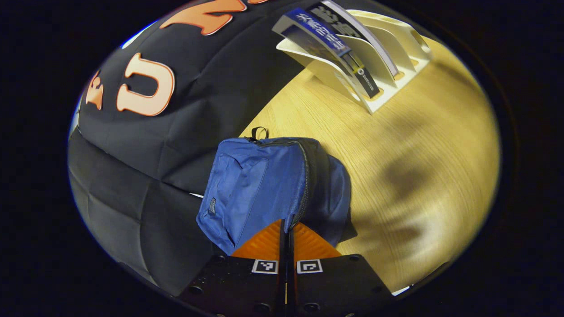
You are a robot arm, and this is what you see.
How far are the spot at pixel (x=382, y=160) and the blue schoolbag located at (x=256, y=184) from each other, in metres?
Somewhere around 0.232 metres.
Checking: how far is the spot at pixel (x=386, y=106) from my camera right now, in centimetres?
Its depth is about 20.0 centimetres.
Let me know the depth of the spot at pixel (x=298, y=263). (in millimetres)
Around 62 millimetres.
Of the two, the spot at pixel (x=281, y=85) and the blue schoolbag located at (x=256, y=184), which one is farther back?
Farther: the spot at pixel (x=281, y=85)
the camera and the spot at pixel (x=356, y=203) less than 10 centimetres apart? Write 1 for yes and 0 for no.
0
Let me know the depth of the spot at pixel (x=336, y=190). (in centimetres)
The camera is 18.9 centimetres from the spot at pixel (x=336, y=190).
